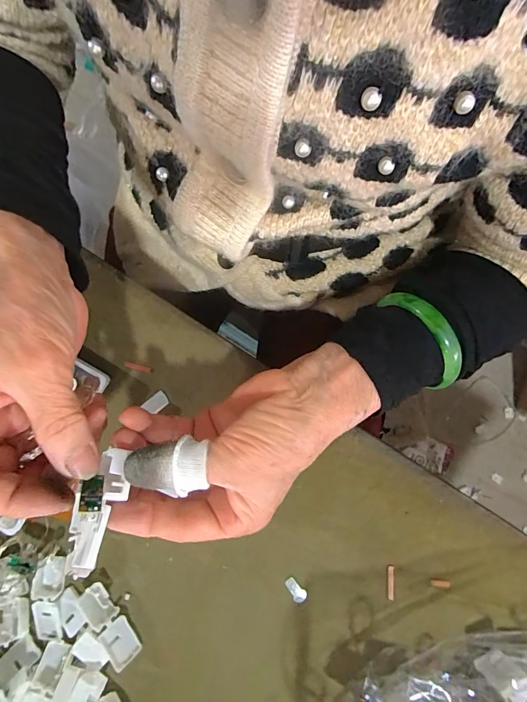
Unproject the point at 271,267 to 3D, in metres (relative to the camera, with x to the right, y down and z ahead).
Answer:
(0.006, -0.070, 0.307)

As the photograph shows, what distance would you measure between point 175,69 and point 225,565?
294mm

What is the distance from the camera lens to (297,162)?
18.4cm

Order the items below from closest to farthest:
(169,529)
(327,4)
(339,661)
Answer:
(327,4) < (169,529) < (339,661)

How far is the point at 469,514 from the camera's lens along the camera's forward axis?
0.259 m

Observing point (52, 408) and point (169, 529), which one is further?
point (169, 529)

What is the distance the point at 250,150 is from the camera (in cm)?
16.9

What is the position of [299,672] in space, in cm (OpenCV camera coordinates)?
(2.4, 21.9, 25.2)

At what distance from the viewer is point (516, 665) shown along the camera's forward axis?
0.228 metres

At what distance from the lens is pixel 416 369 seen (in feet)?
0.744

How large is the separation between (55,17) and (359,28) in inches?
8.75

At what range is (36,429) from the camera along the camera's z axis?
167mm

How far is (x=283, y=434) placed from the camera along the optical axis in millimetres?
192

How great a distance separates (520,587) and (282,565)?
0.533ft

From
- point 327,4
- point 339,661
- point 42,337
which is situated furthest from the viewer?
point 339,661

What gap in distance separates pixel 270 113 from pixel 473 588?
312mm

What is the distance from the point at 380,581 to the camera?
256 mm

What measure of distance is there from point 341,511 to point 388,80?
0.247 m

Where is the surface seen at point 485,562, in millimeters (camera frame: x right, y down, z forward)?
(152, 145, 254)

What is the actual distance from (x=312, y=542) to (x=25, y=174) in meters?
0.294

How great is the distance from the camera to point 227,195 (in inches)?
8.71

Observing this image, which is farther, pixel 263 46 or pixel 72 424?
pixel 72 424
